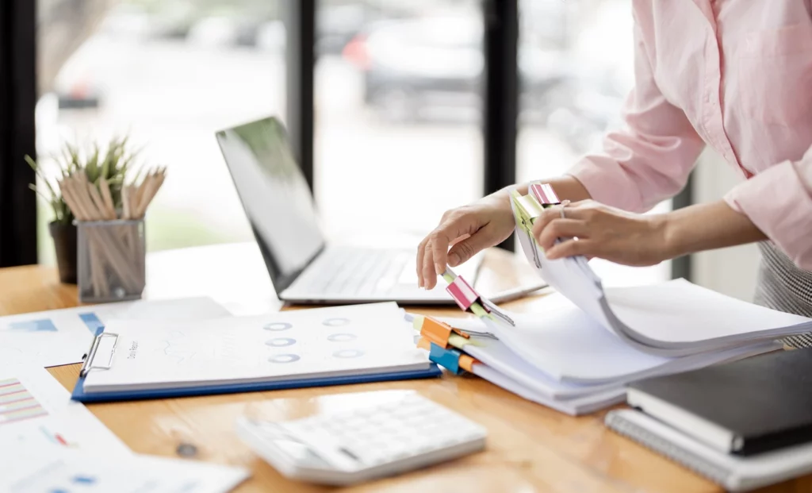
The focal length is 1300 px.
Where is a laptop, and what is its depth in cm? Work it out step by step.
Pixel: (307, 239)
Edges: (216, 139), (499, 300)
Apparent size = √((499 - 216)² + (300 - 139)²) = 326 px
Real size ≈ 35.6 cm
Depth = focal length × real size / apparent size = 1300 × 35.6 / 326 = 142.0 cm
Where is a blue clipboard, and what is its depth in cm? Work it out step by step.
Pixel: (230, 388)
Edges: (74, 388), (441, 371)
Apparent size = √((441 - 74)² + (388 - 371)²) = 367 px
Real size ≈ 29.1 cm
Depth = focal length × real size / apparent size = 1300 × 29.1 / 367 = 103.1 cm
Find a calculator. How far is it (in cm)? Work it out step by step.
Pixel: (364, 441)
Edges: (251, 449), (485, 432)
Apparent size = √((485 - 251)² + (449 - 432)²) = 235 px
Real size ≈ 16.3 cm
Depth = focal length × real size / apparent size = 1300 × 16.3 / 235 = 90.2 cm
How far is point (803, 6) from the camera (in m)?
1.13
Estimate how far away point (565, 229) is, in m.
1.02
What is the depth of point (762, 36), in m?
1.15
